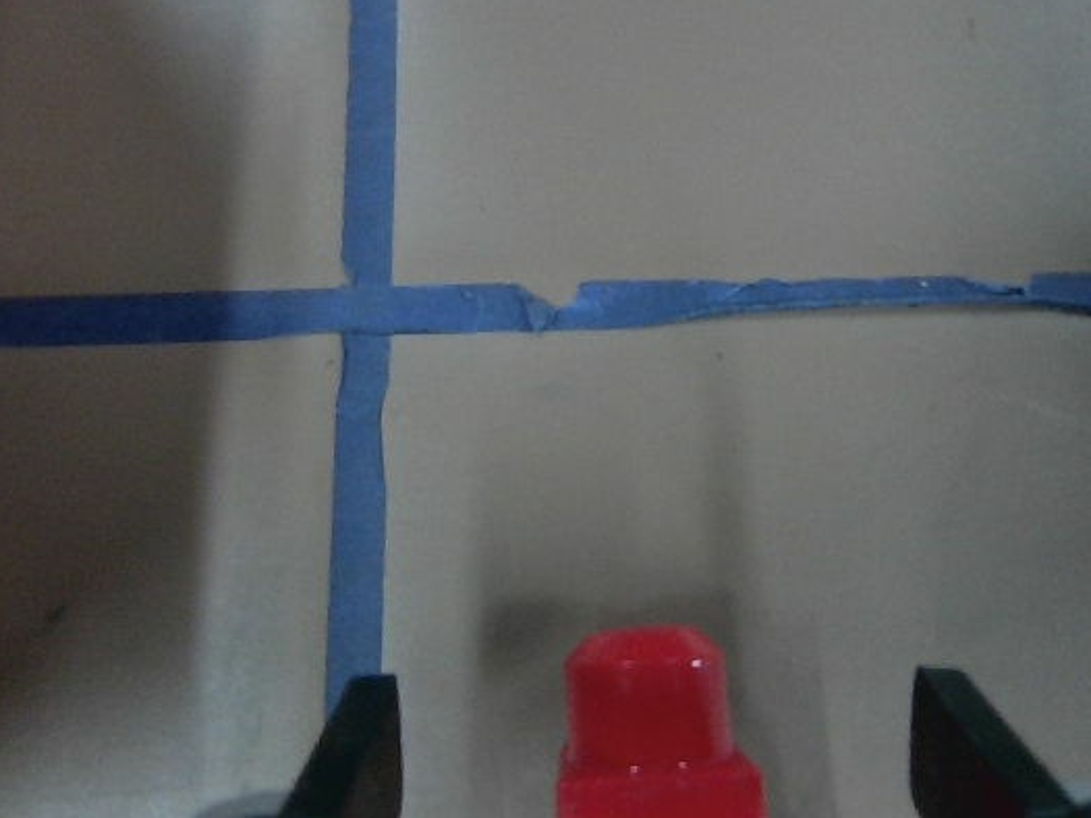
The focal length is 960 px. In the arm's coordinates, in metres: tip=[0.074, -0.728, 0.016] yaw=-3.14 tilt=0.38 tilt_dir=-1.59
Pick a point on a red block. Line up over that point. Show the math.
Red block: at (656, 781)
Spot straight below the gripper: (651, 704)
Gap right in the picture ≈ -0.001 m
Gap up in the picture ≈ -0.010 m
Picture right, in the arm's axes = (cos(yaw), sin(yaw)) = (cos(-3.14), sin(-3.14)) = (-1.000, -0.002)
Picture up, in the arm's axes = (-sin(yaw), cos(yaw)) = (0.002, -1.000)
Move = gap right × picture right + gap up × picture up = -0.001 × (-1.000, -0.002) + (-0.010) × (0.002, -1.000) = (0.001, 0.010) m
Target = tip + move = (0.074, -0.728) + (0.001, 0.010) = (0.075, -0.718) m
Length of the move = √(0.001² + 0.010²) = 0.010 m
Lined up already (within 0.02 m)? 0.010 < 0.02, so yes
